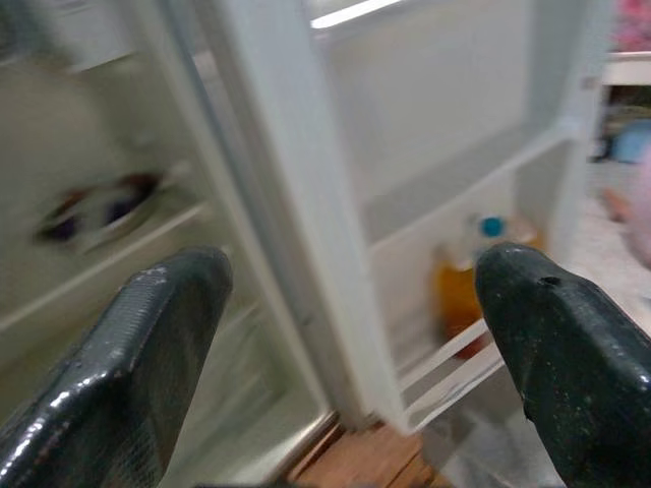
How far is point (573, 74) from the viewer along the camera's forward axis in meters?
0.46

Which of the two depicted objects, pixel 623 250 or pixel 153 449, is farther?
pixel 623 250

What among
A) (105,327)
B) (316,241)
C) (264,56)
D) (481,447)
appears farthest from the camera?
(481,447)

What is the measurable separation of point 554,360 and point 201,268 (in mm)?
67

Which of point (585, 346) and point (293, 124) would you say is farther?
point (293, 124)

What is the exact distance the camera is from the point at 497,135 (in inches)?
20.11

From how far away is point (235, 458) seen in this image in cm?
68.1

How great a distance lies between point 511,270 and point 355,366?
492mm

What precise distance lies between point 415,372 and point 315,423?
238mm

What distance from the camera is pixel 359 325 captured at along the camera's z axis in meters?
0.47

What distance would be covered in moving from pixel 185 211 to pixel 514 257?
0.49m

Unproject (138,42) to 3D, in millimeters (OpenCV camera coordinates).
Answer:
(-162, -175, 357)

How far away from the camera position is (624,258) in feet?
3.50

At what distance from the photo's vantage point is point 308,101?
319 mm

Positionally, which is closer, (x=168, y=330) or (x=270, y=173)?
(x=168, y=330)

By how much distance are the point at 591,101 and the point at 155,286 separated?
21.58 inches

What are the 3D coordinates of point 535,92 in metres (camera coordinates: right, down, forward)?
(0.254, -0.183, 0.495)

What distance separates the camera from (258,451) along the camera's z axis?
2.234 ft

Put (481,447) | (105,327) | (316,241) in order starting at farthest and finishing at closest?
1. (481,447)
2. (316,241)
3. (105,327)

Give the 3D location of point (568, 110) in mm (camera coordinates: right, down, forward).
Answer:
(288, -158, 485)

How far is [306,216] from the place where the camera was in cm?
39.0

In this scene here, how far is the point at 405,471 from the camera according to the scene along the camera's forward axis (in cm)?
69.0

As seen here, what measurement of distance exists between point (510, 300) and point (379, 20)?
327mm
